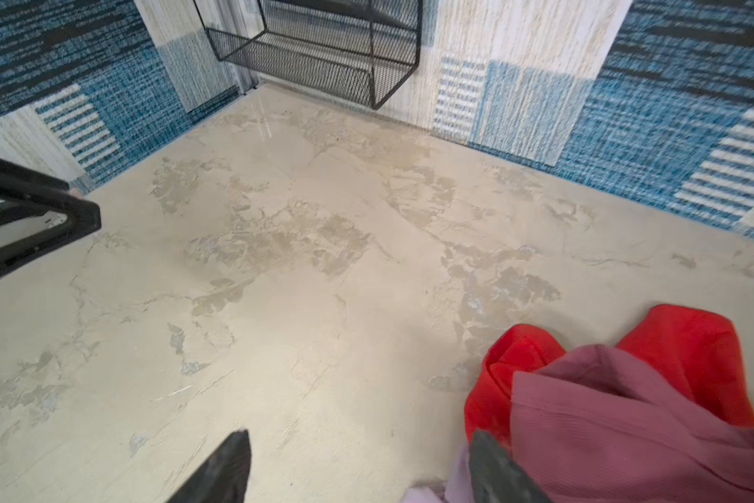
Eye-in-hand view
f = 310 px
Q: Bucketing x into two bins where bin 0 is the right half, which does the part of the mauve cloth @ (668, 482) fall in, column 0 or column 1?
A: column 0
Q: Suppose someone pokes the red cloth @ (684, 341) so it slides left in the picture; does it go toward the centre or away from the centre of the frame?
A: toward the centre
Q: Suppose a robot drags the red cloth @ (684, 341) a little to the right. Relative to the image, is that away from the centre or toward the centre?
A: away from the centre
